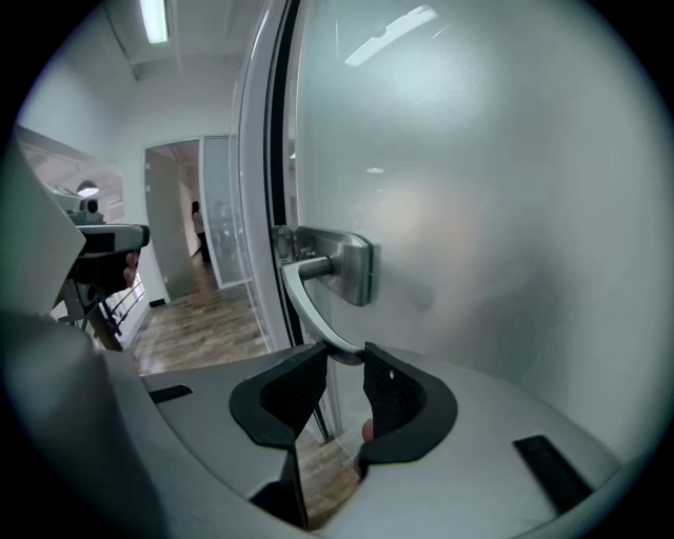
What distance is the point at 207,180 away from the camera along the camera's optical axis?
1542mm

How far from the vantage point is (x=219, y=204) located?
5.629 feet

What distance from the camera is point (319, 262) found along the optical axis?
153 mm

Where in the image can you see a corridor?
(201, 317)

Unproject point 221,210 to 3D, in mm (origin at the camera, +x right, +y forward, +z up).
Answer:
(-1583, 1751, 737)

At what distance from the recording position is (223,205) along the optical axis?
68.89 inches

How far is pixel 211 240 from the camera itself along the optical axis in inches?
70.34

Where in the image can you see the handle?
(303, 301)

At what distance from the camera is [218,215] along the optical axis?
1749mm

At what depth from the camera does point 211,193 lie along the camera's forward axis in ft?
5.30

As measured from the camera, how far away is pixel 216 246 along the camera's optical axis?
185.1 centimetres
